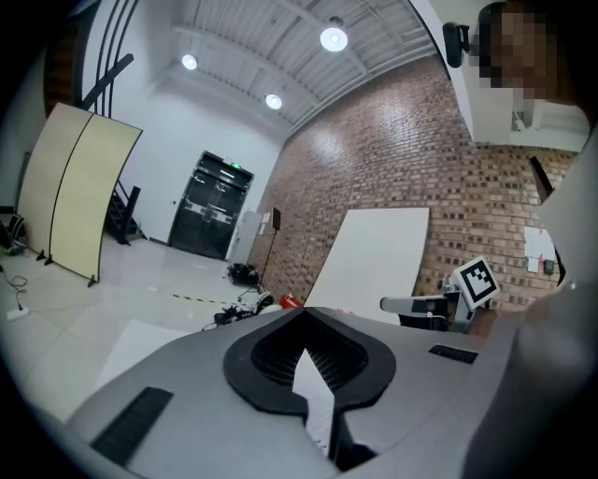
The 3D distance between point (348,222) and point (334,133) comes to 227 cm.
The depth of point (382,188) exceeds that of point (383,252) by 33 cm.
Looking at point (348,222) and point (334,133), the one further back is point (334,133).
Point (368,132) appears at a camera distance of 178 cm.
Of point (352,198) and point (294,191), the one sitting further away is point (294,191).
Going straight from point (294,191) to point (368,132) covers 184 cm.
